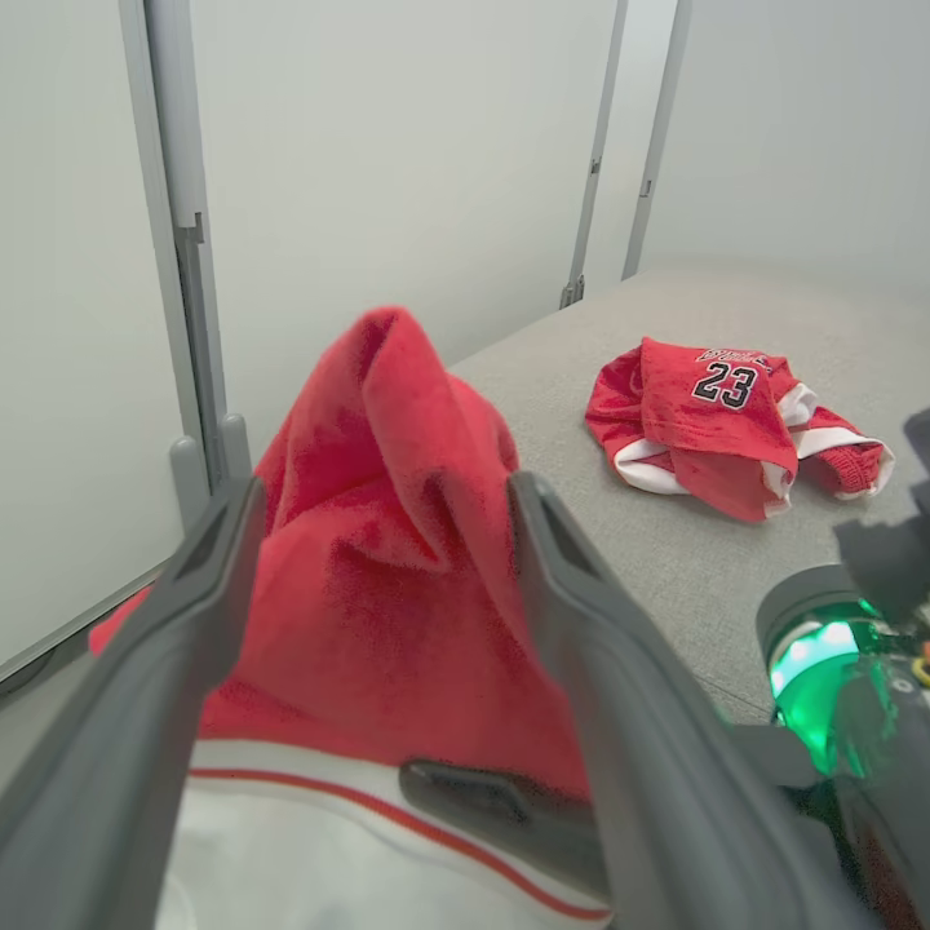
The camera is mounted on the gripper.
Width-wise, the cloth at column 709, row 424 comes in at 0.118m.
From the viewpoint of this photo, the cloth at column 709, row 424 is 0.448m away.
